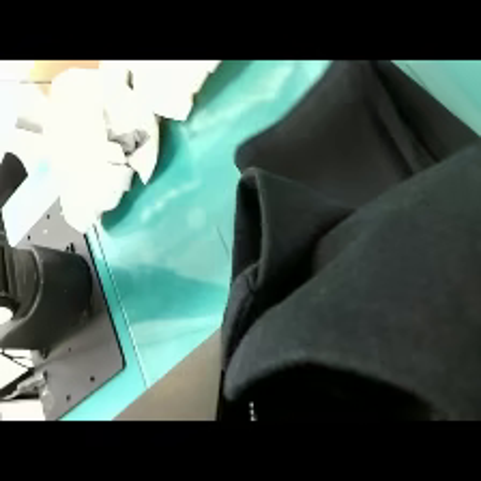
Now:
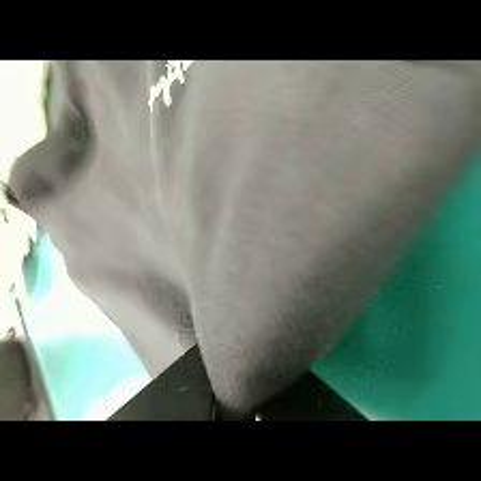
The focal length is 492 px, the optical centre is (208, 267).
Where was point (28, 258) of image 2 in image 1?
[122, 197]
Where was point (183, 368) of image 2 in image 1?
on the gripper
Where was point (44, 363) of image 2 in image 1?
[110, 287]
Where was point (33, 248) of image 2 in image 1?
[132, 190]
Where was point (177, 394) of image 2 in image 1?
on the gripper
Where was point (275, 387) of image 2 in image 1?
on the gripper
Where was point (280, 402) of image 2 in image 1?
on the gripper
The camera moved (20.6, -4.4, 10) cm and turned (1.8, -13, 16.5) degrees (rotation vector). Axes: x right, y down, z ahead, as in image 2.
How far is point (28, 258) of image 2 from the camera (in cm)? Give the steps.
Same point in image 1: (122, 197)
Lens distortion: small
Without the rotation = (122, 197) rotated by (-1.8, 13, -16.5) degrees = (219, 225)
Parallax in x = 219 - 28 = 191 px
Pixels from centre = 219 - 208 = 11 px
Depth = (focal length · move right - pixels from centre · move ahead) / parallax = (492 · 20.6 - 11 · 10) / 191 = (10135.2 - 110) / 191 = 10025.2 / 191 = 52.5 cm
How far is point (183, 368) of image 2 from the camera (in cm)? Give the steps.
Same point in image 1: it moves with the camera, so can't triangulate
Estimated depth ≈ 13.0 cm
